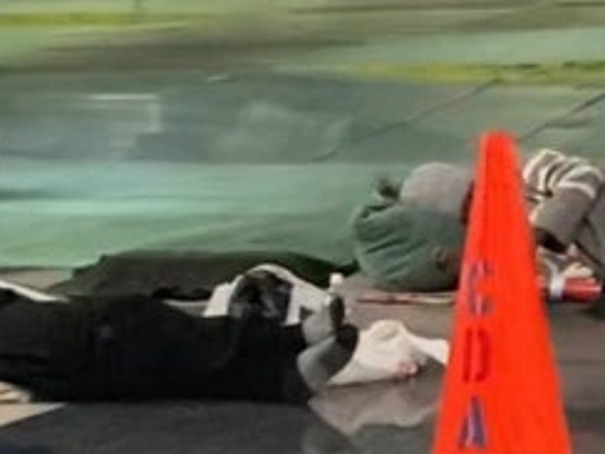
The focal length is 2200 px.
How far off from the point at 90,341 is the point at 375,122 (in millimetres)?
3392

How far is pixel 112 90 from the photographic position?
31.9 feet

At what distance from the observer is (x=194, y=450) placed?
518 centimetres

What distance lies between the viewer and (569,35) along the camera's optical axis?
1080 centimetres

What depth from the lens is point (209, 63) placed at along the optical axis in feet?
32.6

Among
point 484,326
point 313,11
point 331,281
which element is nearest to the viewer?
point 484,326

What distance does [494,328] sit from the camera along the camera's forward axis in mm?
4392

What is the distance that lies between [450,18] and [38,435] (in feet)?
17.9

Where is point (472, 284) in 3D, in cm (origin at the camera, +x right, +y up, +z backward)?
(34, -11, -442)

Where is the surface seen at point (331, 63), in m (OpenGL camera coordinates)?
(0.12, 0.71, -9.56)

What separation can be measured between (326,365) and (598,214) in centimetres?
93

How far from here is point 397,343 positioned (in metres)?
5.80

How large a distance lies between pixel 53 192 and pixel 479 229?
153 inches

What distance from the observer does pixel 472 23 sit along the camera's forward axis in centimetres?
1030

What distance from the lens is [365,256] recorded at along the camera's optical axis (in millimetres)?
6204

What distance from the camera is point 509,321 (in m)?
4.40

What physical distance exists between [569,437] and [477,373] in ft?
2.29

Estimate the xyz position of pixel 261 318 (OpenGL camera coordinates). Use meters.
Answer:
(-0.11, -0.24, -5.70)

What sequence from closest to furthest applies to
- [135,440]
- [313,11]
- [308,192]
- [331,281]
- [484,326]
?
[484,326]
[135,440]
[331,281]
[308,192]
[313,11]

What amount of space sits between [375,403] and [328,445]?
41 centimetres

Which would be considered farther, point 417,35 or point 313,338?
point 417,35

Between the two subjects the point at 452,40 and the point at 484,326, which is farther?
the point at 452,40

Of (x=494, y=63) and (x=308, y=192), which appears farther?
(x=494, y=63)
